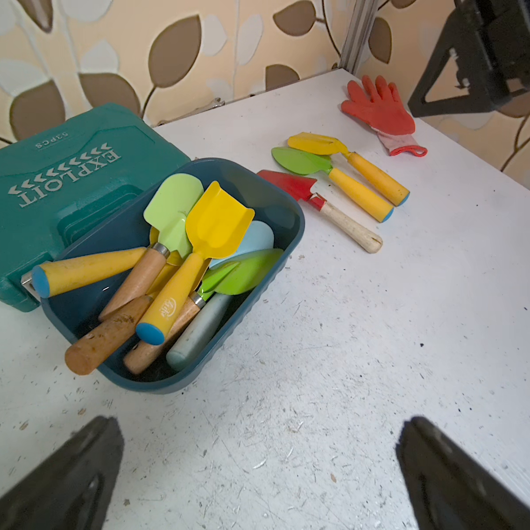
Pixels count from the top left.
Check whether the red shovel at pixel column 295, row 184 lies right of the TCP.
yes
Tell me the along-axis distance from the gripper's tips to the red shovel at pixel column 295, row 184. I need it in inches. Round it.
approximately 14in
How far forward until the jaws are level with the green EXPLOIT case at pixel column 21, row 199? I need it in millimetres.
approximately 246mm
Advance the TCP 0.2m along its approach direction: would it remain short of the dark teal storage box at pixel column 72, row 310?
no
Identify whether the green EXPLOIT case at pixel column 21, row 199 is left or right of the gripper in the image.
left
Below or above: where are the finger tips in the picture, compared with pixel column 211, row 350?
below
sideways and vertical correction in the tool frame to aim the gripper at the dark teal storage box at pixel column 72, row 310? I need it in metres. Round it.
left by 0.17m, down by 0.07m
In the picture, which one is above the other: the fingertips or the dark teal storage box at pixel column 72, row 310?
the dark teal storage box at pixel column 72, row 310
